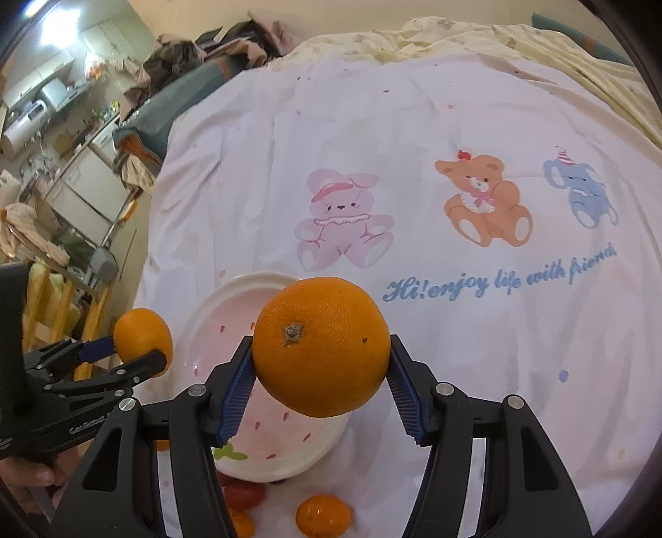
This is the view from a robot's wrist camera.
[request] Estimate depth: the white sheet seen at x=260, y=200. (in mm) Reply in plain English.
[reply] The white sheet seen at x=260, y=200 lies at roughly 329mm from the camera.
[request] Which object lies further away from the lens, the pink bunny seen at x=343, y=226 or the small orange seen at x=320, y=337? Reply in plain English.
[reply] Out of the pink bunny seen at x=343, y=226 and the small orange seen at x=320, y=337, the one further from the camera is the pink bunny.
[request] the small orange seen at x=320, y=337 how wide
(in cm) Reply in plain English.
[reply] A grasp on the small orange seen at x=320, y=337 requires a jaw opening of about 5.6cm.
